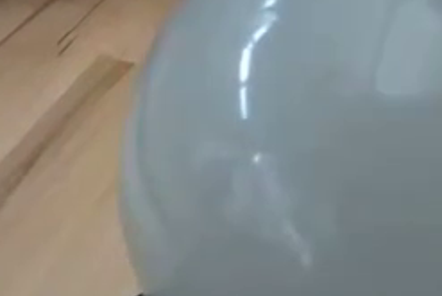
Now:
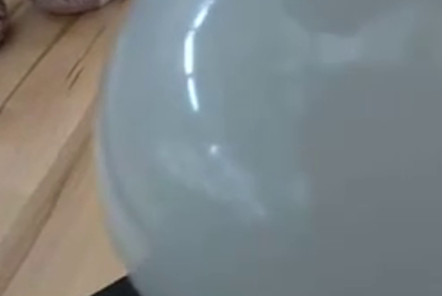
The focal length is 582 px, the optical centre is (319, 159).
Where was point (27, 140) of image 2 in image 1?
[5, 101]
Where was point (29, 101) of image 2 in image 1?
[13, 60]
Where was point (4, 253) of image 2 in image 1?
out of view
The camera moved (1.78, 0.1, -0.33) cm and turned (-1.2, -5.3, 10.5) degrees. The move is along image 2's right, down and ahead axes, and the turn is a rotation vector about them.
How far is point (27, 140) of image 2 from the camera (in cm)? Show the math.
In image 1: (5, 101)
Lens distortion: small
With the camera's turn undone = (5, 101) rotated by (1.2, 5.3, -10.5) degrees = (65, 143)
Shift in x = 65 − 27 = 38 px
Pixels from centre = 65 − 319 = -254 px
Depth = (focal length × move right − pixels from centre × move ahead) ÷ shift = (582 × 1.78 − (-254) × (-0.33)) ÷ 38 = (1035.96 − 83.82) ÷ 38 = 952.14 ÷ 38 = 25.1 cm
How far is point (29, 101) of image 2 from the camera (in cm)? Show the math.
In image 1: (13, 60)
Lens distortion: small
With the camera's turn undone = (13, 60) rotated by (1.2, 5.3, -10.5) degrees = (65, 102)
Shift in x = 65 − 29 = 36 px
Pixels from centre = 65 − 319 = -254 px
Depth = (focal length × move right − pixels from centre × move ahead) ÷ shift = (582 × 1.78 − (-254) × (-0.33)) ÷ 36 = (1035.96 − 83.82) ÷ 36 = 952.14 ÷ 36 = 26.4 cm
